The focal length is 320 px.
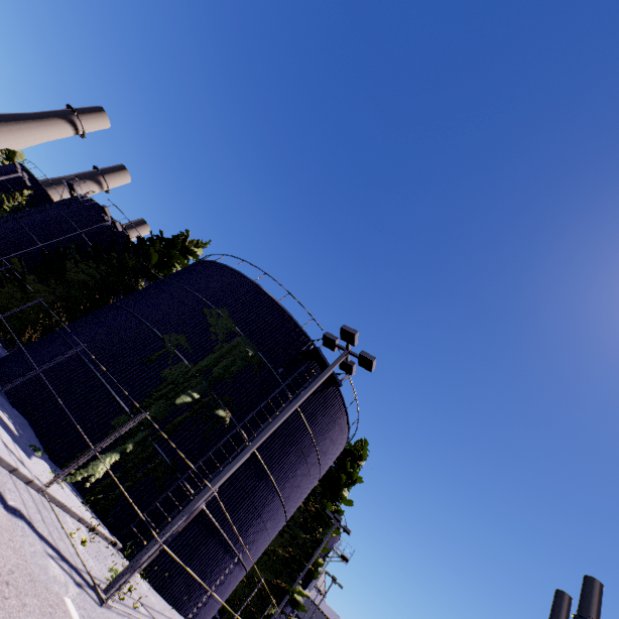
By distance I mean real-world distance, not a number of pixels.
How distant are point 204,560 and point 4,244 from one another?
28.2m

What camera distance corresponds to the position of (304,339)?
18.6 metres

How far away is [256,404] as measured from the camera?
1601 centimetres

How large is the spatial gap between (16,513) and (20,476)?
5.44 ft

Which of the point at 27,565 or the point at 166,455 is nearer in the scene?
the point at 27,565

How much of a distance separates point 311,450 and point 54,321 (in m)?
18.3

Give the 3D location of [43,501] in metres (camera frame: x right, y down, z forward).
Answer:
(-7.05, 5.10, 8.41)

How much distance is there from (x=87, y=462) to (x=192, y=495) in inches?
166

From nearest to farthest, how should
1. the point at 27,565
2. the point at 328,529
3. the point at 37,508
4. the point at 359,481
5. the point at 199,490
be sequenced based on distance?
the point at 27,565 < the point at 37,508 < the point at 199,490 < the point at 328,529 < the point at 359,481

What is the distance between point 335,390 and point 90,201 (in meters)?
29.8

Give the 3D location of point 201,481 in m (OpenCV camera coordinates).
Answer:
(-4.74, 7.49, 13.85)

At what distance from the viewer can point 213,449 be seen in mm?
14012

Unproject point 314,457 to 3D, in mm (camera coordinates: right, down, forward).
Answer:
(223, 8598, 18556)

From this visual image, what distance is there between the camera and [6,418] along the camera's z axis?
33.2 ft

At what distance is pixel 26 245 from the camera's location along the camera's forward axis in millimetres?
26302

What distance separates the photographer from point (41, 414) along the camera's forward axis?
41.9ft

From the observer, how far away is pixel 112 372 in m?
14.4

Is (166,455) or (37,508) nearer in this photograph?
(37,508)

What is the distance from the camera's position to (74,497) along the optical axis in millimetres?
10677

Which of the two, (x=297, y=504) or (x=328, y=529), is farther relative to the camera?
(x=328, y=529)

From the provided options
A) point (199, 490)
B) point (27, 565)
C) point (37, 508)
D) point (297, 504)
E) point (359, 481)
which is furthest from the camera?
point (359, 481)

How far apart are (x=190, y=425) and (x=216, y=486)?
574 centimetres

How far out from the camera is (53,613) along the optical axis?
5.44 meters
